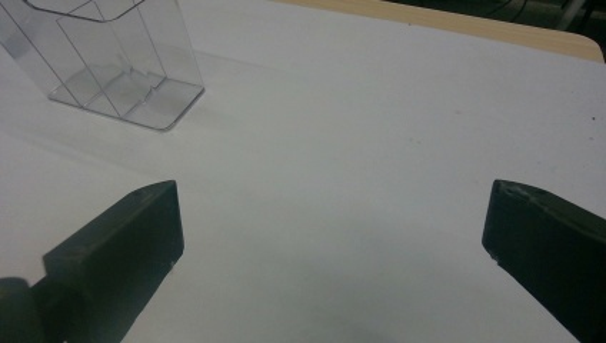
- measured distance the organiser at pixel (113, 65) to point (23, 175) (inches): 4.2
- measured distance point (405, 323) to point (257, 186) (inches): 4.6
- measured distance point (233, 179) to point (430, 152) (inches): 5.5
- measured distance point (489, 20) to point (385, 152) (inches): 10.7
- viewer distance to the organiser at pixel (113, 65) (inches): 7.5
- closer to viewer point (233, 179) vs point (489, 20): point (233, 179)
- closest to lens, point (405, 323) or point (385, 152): point (405, 323)
